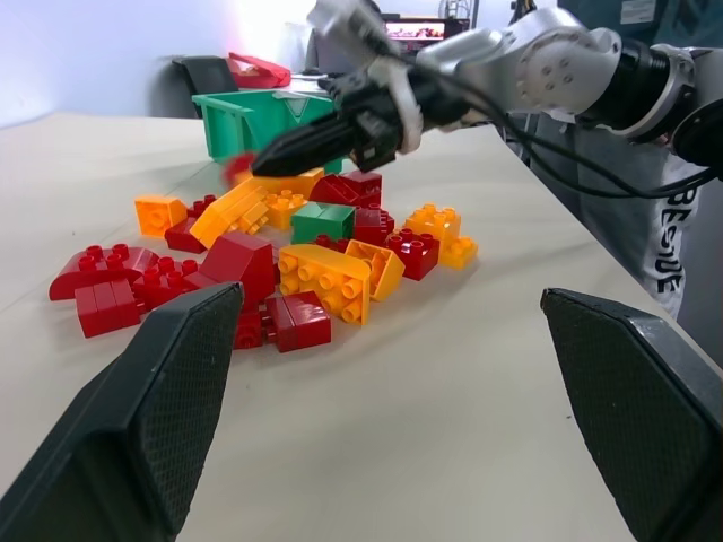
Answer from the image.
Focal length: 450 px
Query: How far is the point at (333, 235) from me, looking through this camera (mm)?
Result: 313 mm or so.
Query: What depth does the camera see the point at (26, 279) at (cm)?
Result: Approximately 29.3 cm.
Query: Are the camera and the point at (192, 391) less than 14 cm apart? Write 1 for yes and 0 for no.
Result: 1
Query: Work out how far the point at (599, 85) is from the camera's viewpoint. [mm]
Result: 295 mm or so.
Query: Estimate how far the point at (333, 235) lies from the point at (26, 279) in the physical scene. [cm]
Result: About 20.7 cm.
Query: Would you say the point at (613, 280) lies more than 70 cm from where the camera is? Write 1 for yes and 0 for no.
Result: 0
